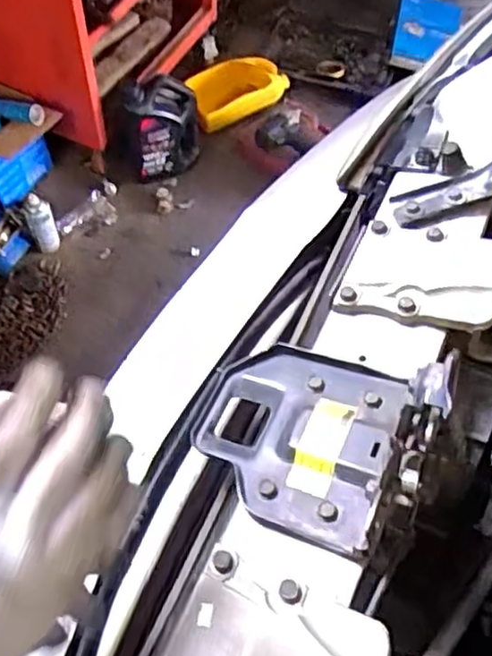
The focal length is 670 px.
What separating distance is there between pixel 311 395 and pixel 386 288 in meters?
0.124

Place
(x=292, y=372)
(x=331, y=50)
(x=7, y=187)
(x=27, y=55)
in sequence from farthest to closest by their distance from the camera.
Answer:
(x=331, y=50)
(x=7, y=187)
(x=27, y=55)
(x=292, y=372)

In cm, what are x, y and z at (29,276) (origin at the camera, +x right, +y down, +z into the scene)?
(-58.2, -14.0, 175.4)

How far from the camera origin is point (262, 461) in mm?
566

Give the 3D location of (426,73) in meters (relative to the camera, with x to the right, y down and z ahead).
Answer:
(0.211, -0.300, 0.800)

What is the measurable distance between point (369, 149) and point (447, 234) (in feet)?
0.788

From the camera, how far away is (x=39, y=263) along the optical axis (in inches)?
69.70

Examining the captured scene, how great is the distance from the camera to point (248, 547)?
515mm

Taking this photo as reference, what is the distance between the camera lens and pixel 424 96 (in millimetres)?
801

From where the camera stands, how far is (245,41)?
101.46 inches

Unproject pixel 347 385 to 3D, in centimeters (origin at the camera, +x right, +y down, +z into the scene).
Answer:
(8.6, 4.8, 59.4)

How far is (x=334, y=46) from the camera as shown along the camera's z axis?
2.318 metres

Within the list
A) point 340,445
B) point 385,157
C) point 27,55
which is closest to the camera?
point 340,445

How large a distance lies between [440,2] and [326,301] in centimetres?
184.6

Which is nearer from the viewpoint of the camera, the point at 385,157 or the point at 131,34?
the point at 385,157

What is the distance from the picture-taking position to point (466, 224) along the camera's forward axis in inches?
26.83

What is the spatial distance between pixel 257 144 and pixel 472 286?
144.2cm

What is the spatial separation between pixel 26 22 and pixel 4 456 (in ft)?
5.116

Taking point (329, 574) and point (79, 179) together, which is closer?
point (329, 574)

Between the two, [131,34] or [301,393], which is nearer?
[301,393]

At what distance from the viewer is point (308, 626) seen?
1.533ft

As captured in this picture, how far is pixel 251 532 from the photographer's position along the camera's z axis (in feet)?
1.718

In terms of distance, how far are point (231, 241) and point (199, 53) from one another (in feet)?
4.916
